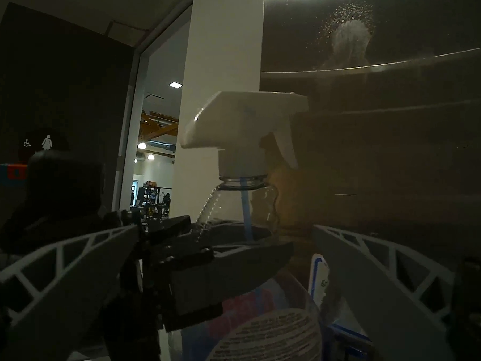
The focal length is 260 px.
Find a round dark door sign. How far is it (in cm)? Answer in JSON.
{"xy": [45, 138], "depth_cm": 146.6}
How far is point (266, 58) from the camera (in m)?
0.309
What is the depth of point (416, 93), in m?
0.177
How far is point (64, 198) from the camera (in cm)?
13.1
